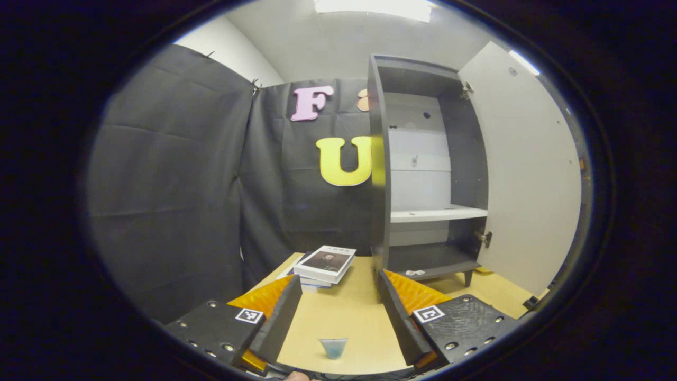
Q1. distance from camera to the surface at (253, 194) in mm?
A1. about 933 millimeters

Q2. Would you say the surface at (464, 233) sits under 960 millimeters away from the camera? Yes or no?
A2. yes

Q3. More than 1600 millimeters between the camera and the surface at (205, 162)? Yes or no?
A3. no

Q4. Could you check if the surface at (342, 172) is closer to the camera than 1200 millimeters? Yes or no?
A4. yes

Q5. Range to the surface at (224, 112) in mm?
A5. about 781 millimeters

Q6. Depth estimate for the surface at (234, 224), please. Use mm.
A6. about 853 millimeters

